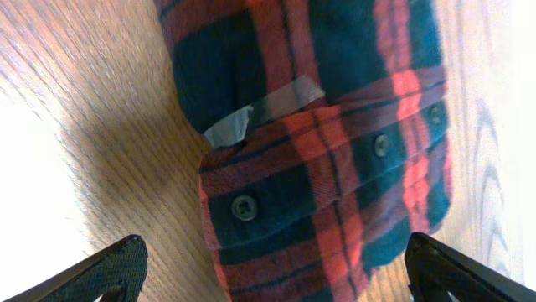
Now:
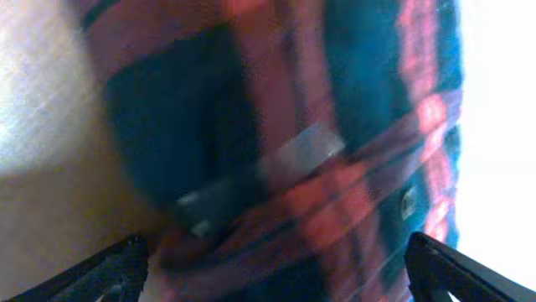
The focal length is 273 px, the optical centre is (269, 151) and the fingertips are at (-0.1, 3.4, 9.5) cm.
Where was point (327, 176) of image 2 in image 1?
[311, 111]
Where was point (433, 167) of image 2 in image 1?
[409, 127]
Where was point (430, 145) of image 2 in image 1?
[405, 108]
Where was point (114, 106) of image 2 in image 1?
[176, 64]
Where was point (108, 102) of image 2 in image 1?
[173, 63]
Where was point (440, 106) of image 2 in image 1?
[414, 79]
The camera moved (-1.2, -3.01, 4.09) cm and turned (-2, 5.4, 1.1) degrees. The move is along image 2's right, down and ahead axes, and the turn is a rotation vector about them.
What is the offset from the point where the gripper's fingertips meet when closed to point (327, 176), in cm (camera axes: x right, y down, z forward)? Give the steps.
Match in image 1: (311, 111)
Lens distortion: small
With the camera's turn undone = (311, 111) rotated by (2, -5.4, -1.1) degrees = (284, 101)
Shift in y = 101 - 176 = -75 px
Pixels from centre = 101 - 151 = -50 px
Depth = (focal length · move down - pixels from centre · move ahead) / shift = (273 · (-3.01) - (-50) · 4.09) / (-75) = (-821.73 - (-204.5)) / (-75) = -617.23 / (-75) = 8.2 cm
Right of the camera = (x - centre x) · depth / focal length = (327 - 269) · 8.2 / 273 = 1.7 cm
Down from the camera = (y - centre y) · depth / focal length = (176 - 151) · 8.2 / 273 = 0.8 cm
Offset = (right, down, depth) - fingertips = (1.7, 0.8, 8.2) - (-0.1, 3.4, 9.5) = (1.8, -2.6, -1.3) cm
If I closed now, would that point be between the fingertips? no
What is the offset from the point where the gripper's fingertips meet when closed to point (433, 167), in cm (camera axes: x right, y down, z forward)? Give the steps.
Match in image 1: (409, 127)
Lens distortion: small
With the camera's turn undone = (409, 127) rotated by (2, -5.4, -1.1) degrees = (378, 116)
Shift in x = 378 - 433 = -55 px
Pixels from centre = 378 - 269 = 109 px
Depth = (focal length · move right - pixels from centre · move ahead) / shift = (273 · (-1.2) - 109 · 4.09) / (-55) = (-327.6 - 445.81) / (-55) = -773.41 / (-55) = 14.1 cm
Right of the camera = (x - centre x) · depth / focal length = (433 - 269) · 14.1 / 273 = 8.5 cm
Down from the camera = (y - centre y) · depth / focal length = (167 - 151) · 14.1 / 273 = 0.8 cm
Offset = (right, down, depth) - fingertips = (8.5, 0.8, 14.1) - (-0.1, 3.4, 9.5) = (8.6, -2.6, 4.6) cm
If I closed now, would that point be between the fingertips? no
